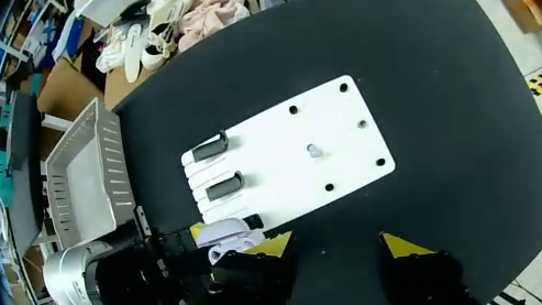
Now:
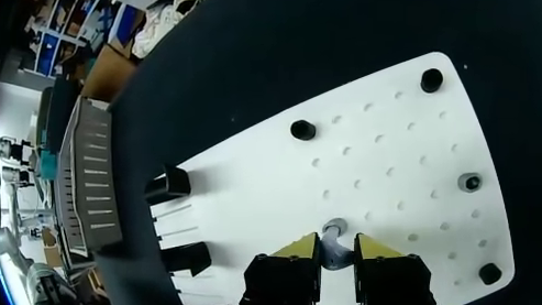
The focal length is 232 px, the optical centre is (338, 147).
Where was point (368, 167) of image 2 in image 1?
[321, 123]
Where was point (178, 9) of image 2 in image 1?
[154, 30]
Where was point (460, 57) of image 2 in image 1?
[356, 76]
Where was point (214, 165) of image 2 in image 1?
[243, 132]
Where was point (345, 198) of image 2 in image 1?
[313, 136]
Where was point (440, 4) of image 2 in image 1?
[349, 52]
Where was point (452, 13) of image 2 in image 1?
[354, 56]
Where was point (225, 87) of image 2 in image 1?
[243, 93]
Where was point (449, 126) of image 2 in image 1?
[351, 104]
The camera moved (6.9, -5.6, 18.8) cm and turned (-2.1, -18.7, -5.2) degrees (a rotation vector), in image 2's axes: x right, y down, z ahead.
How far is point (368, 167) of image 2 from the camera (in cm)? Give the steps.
In image 1: (321, 123)
Lens distortion: small
Without the rotation = (321, 123) rotated by (2.1, 18.7, 5.2) degrees = (401, 115)
Shift in y = 115 - 167 = -52 px
Pixels from centre = 115 - 147 = -32 px
Depth = (focal length * move down - pixels from centre * move ahead) / shift = (232 * (-5.6) - (-32) * 18.8) / (-52) = (-1299.2 - (-601.6)) / (-52) = -697.6 / (-52) = 13.4 cm
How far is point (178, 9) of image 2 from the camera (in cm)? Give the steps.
In image 1: (154, 30)
Lens distortion: too large to triangulate
Estimated depth ≈ 42.1 cm
